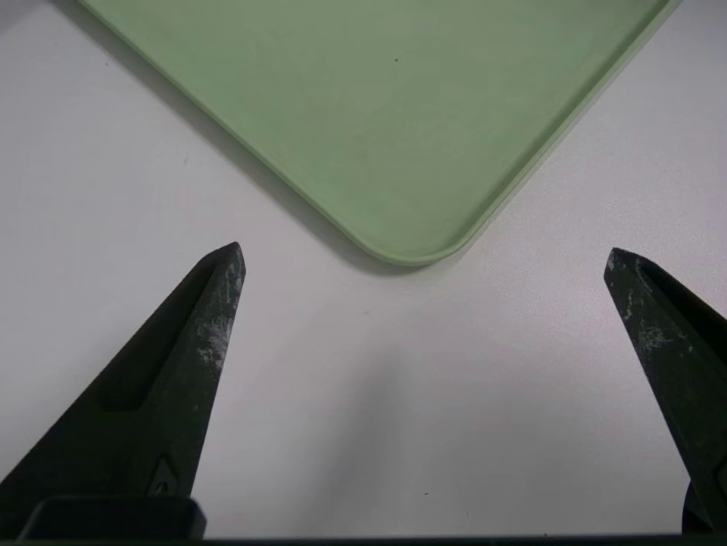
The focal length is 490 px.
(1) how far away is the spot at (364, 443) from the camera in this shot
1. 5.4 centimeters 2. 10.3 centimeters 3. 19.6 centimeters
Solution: 3
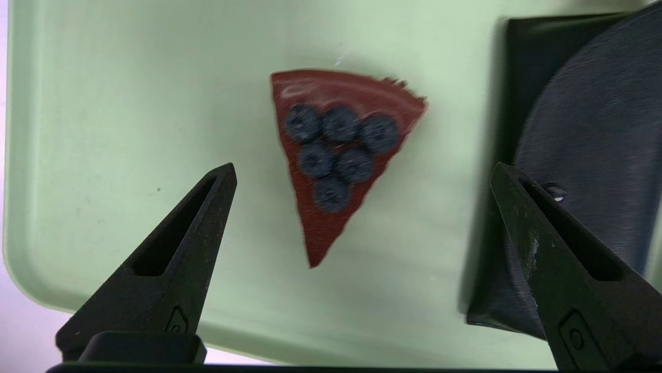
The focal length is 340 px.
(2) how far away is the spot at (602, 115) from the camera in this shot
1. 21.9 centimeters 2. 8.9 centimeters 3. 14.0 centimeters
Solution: 3
